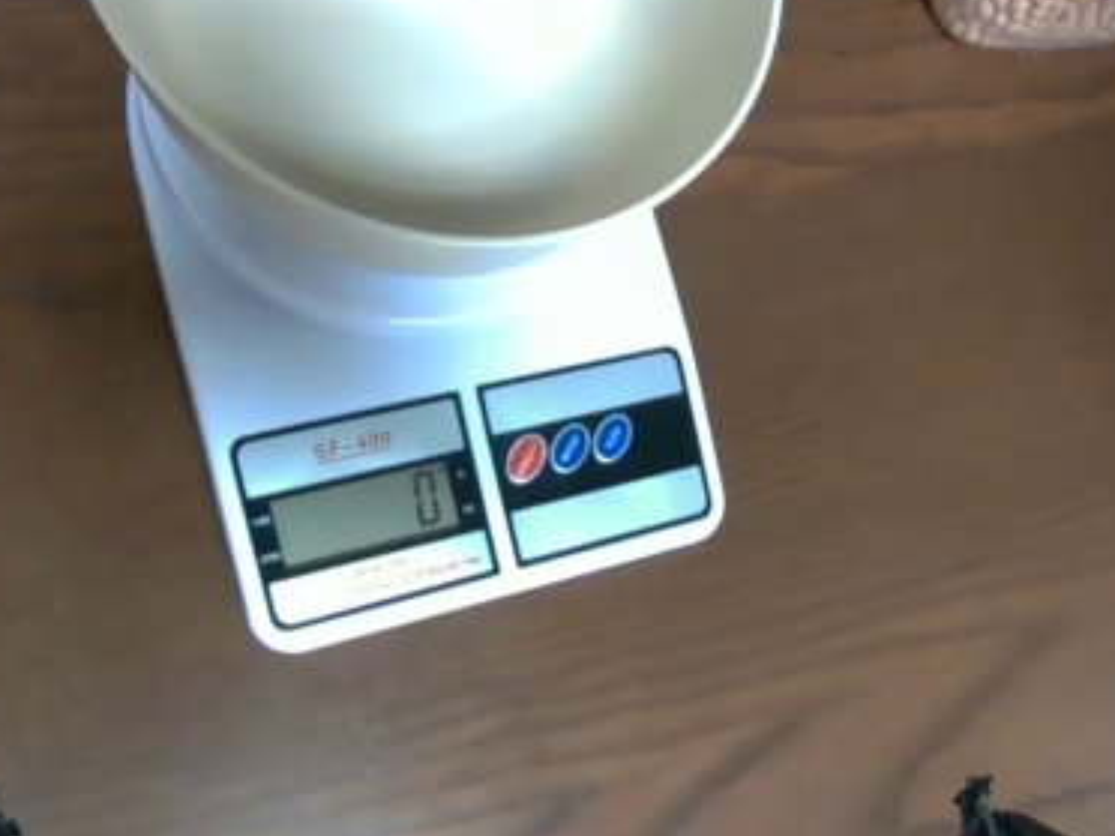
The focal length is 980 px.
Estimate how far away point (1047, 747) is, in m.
0.349
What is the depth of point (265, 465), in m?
0.272
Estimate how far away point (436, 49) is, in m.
0.282
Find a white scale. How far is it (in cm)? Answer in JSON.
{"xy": [457, 429], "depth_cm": 28.7}
